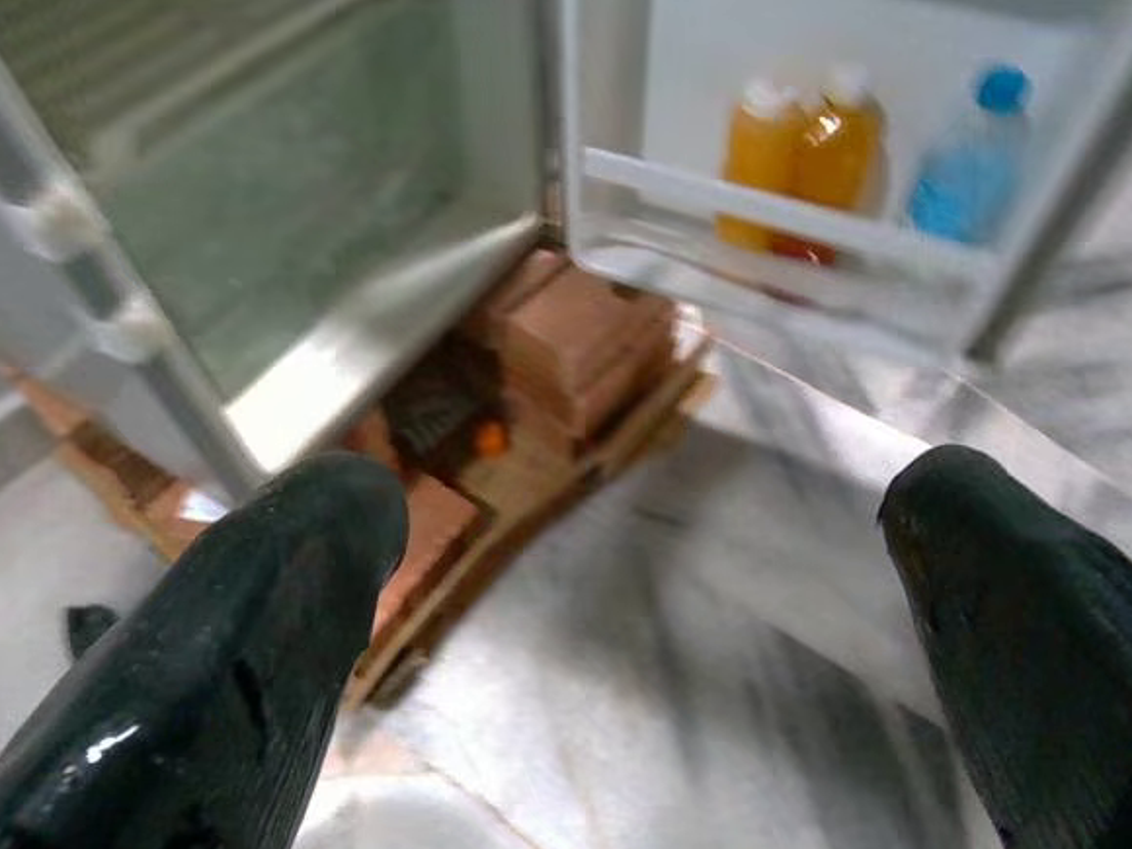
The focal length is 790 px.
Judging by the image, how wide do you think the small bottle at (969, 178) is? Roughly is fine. 5cm
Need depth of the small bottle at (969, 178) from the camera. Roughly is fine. 51cm
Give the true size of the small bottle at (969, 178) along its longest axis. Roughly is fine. 11cm
